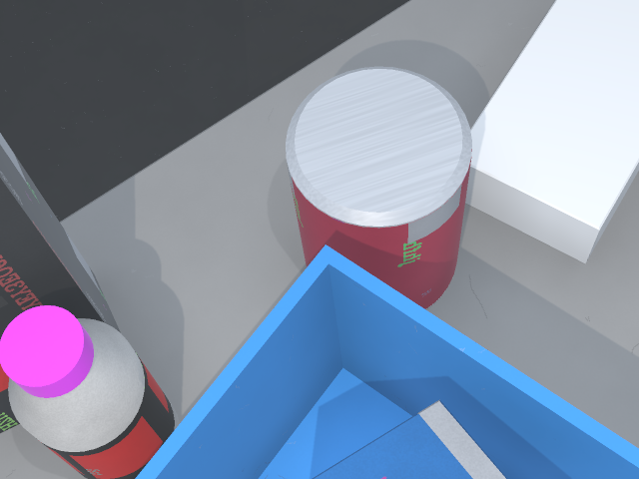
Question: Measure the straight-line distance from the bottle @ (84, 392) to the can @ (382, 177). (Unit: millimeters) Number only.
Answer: 137

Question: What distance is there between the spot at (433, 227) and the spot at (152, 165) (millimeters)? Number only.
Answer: 187

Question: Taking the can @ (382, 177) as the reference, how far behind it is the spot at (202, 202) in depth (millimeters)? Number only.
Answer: 126

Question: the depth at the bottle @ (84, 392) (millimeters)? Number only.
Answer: 359

